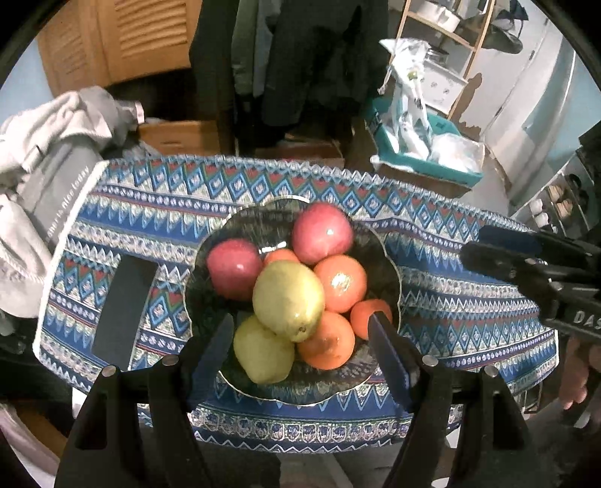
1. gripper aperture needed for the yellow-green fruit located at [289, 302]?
6.5 cm
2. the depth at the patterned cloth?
30.6 cm
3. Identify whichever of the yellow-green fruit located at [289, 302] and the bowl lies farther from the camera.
the bowl
